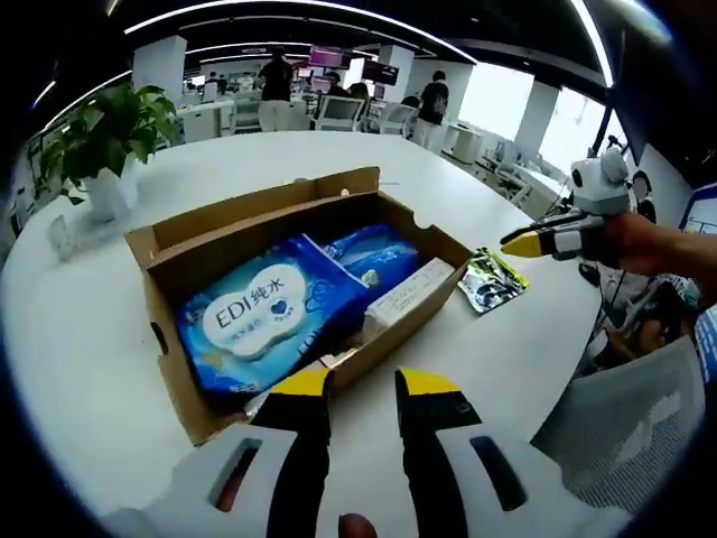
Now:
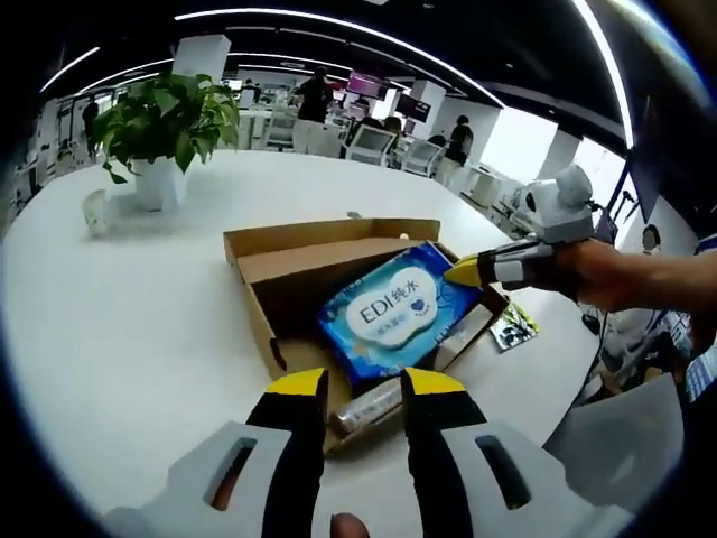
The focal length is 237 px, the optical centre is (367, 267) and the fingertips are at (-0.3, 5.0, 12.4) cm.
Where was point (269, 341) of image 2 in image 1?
[152, 325]
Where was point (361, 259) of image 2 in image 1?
[280, 218]
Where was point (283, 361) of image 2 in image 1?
[167, 345]
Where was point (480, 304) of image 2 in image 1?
[435, 257]
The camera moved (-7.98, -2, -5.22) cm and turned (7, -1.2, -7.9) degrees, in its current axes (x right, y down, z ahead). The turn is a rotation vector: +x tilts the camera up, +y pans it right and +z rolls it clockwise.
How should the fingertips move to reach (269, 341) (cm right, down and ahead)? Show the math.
In image 1: (152, 325)
Lens distortion: too large to triangulate
Depth ≈ 15.8 cm
Right of the camera ≈ -7.2 cm
Down from the camera ≈ 5.4 cm
Offset = (right, down, depth) - fingertips = (-7.2, 5.4, 15.8) - (-0.3, 5.0, 12.4) = (-6.9, 0.4, 3.4) cm
Would closing now pinch that exact spot? no
